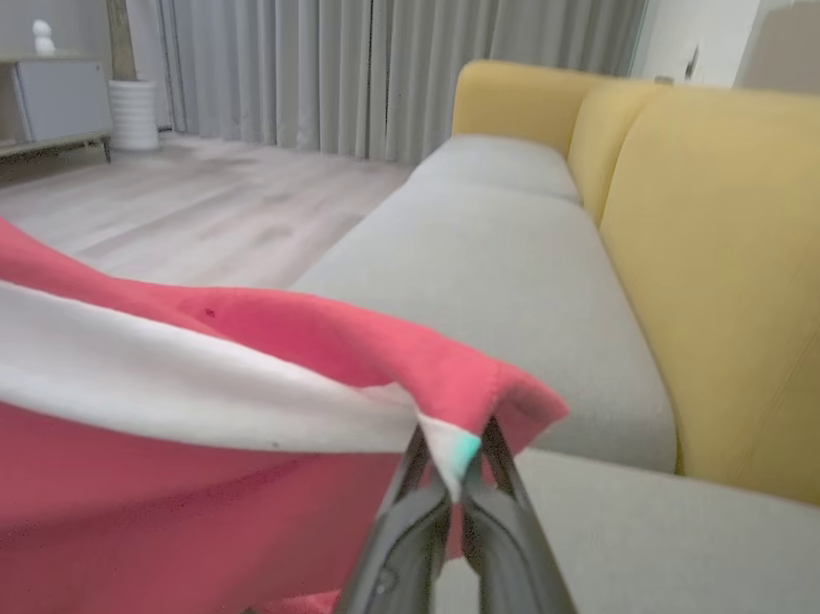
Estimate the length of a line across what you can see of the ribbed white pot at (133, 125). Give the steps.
True span ≈ 35.3 cm
Edge pixels: (132, 81), (135, 150)
Span in the image = √((135 - 132)² + (150 - 81)²) = 69 px
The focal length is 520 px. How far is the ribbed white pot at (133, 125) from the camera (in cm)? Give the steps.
Distance from the camera = focal length · true span / span in the image = 520 · 35.3 / 69 = 266.0 cm
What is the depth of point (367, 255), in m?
0.854
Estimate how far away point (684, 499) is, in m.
0.427
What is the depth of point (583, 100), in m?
2.369
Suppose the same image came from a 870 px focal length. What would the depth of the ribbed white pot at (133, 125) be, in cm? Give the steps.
Distance from the camera = focal length · true span / span in the image = 870 · 35.3 / 69 = 445.1 cm
